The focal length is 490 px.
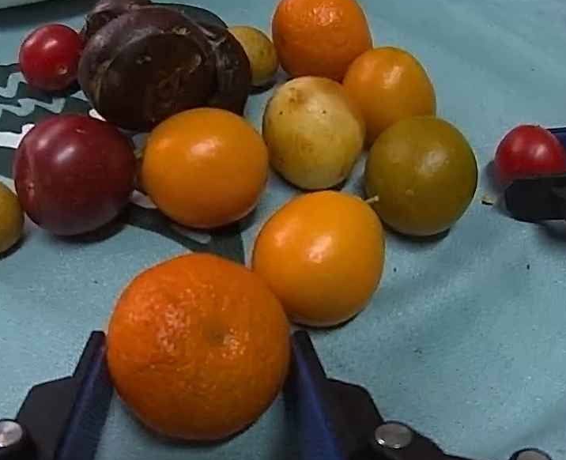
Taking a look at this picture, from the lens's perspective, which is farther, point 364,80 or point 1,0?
point 1,0

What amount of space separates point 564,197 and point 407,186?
0.204ft

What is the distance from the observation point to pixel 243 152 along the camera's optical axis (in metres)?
0.14

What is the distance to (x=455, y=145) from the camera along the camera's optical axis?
5.81 inches

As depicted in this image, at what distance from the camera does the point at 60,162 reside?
124mm

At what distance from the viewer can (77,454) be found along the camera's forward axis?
7.7 centimetres

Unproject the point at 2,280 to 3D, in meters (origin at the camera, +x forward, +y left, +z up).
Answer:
(0.131, 0.086, -0.016)

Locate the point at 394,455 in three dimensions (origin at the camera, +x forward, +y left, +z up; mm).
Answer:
(75, -20, -38)

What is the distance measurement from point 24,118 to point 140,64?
0.07 m

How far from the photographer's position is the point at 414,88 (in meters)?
0.17

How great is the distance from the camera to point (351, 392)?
9.5 cm

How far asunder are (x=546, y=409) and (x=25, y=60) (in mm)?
232

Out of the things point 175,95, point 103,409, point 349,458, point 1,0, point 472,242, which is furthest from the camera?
point 1,0

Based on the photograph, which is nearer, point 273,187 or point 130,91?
point 130,91

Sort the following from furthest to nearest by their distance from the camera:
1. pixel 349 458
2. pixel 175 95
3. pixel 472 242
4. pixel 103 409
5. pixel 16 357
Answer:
pixel 472 242 > pixel 175 95 > pixel 16 357 > pixel 103 409 > pixel 349 458

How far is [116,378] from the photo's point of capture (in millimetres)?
100

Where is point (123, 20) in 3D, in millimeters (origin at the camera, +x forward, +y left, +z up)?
(127, 45, 62)

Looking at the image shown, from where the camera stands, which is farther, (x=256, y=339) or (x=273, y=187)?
(x=273, y=187)

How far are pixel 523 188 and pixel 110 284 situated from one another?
146 millimetres

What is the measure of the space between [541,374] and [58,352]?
0.15m

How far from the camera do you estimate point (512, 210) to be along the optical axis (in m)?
0.17

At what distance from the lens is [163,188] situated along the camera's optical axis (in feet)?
0.44

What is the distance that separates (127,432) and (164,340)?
3.6 centimetres
